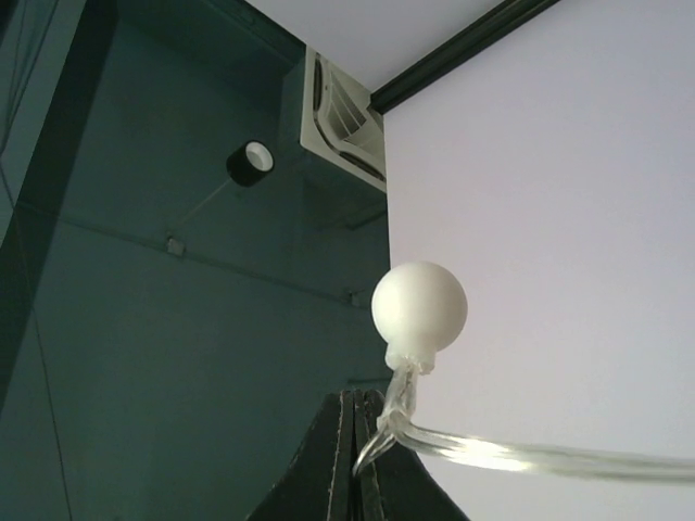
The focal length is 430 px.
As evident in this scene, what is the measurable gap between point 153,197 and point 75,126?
509mm

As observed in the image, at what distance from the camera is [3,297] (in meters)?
1.84

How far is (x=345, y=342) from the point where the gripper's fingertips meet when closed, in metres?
3.07

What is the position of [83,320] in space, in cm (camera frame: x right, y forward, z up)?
(-130.8, 205.0, -27.5)

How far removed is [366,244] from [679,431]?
307.8cm

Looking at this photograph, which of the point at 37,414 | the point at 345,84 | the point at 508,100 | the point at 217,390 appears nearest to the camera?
the point at 508,100

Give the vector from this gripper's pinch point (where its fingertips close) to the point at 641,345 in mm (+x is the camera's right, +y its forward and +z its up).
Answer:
(255, 277, -37)

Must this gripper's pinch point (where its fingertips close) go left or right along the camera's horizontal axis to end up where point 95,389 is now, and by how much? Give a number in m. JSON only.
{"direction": "left", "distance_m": 1.231}

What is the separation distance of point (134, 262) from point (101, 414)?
30.38 inches

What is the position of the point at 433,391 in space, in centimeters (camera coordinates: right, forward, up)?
(9.8, 50.8, -15.2)

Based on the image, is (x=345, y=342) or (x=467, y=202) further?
(x=345, y=342)

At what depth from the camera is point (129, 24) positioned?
240.9 centimetres

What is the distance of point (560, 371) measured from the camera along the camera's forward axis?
41.4 cm

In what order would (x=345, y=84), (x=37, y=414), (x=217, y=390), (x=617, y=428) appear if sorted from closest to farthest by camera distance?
1. (x=617, y=428)
2. (x=37, y=414)
3. (x=217, y=390)
4. (x=345, y=84)

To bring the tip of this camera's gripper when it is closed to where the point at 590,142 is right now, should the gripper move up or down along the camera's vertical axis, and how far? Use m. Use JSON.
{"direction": "up", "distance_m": 0.166}

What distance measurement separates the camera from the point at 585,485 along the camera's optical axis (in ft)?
1.23

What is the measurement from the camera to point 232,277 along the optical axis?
263.6 cm

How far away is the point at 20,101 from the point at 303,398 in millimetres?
2148

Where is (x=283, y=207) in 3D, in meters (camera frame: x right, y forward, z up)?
(-0.477, 2.993, 0.395)

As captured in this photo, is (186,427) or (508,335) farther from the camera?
(186,427)

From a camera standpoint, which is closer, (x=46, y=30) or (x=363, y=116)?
(x=46, y=30)

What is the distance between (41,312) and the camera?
194.9cm

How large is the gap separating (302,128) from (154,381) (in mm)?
1550

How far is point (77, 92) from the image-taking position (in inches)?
88.04

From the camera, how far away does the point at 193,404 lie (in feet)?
7.56

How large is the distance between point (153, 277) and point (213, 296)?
354mm

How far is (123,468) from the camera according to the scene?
2019 mm
